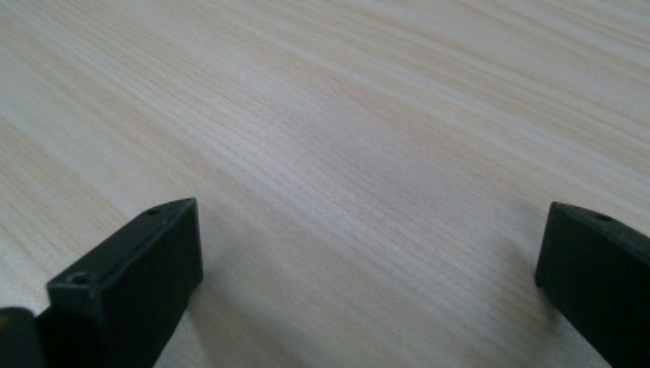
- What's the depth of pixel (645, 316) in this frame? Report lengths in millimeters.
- roughly 59 millimeters
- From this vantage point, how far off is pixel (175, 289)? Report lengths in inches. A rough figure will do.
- roughly 3 inches
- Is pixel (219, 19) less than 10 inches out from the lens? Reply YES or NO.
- YES
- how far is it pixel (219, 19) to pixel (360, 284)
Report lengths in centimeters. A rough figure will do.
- roughly 12 centimeters
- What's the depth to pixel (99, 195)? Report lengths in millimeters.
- roughly 112 millimeters
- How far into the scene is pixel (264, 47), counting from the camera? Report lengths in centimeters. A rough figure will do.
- roughly 14 centimeters
